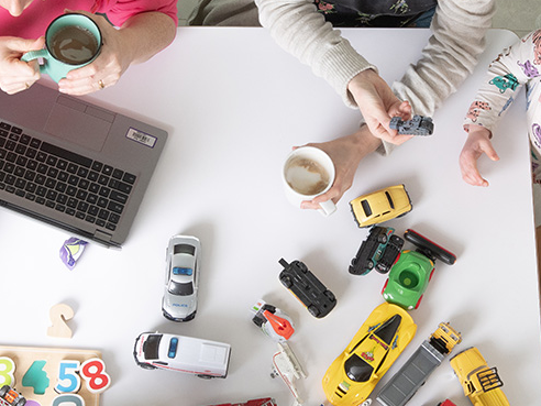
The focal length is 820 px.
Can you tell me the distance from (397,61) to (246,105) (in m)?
0.31

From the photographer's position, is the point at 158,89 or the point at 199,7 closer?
the point at 158,89

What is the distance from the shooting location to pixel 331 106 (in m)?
1.57

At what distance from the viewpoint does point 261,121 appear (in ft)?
5.06

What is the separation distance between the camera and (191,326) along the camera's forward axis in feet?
4.69

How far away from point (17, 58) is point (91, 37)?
0.13 meters

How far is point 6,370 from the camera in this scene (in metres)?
1.37

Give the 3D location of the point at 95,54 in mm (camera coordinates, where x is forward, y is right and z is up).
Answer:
(1295, -281, 237)

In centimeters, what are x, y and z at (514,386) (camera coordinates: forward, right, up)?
(146, 43, -32)

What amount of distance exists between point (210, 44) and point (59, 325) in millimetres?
601

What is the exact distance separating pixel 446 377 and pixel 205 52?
2.46 feet

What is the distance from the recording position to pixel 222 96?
5.08ft

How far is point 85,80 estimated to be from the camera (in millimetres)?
1374

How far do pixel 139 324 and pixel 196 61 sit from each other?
51cm

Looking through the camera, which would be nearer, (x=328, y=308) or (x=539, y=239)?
(x=328, y=308)

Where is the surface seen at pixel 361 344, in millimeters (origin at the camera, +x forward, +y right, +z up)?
(1433, 157, -249)

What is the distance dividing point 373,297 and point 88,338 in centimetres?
51

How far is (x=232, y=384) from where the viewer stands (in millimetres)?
1419

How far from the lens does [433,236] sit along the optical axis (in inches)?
60.0

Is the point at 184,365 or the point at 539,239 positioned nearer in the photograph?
the point at 184,365

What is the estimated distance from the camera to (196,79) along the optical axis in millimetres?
1552
